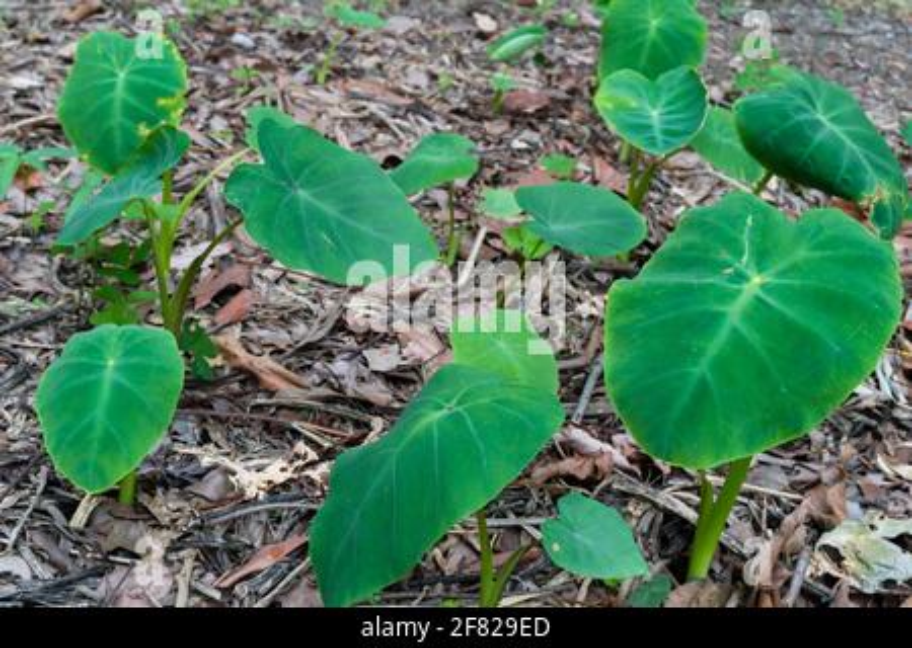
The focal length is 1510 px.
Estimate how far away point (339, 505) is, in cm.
112.0
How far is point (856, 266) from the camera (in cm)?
113.1
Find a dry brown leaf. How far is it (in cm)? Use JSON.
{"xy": [258, 365], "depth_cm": 142.3}
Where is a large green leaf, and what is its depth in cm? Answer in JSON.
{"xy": [746, 329], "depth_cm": 109.3}
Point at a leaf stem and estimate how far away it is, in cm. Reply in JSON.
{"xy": [714, 517], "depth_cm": 119.9}
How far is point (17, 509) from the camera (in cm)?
126.1
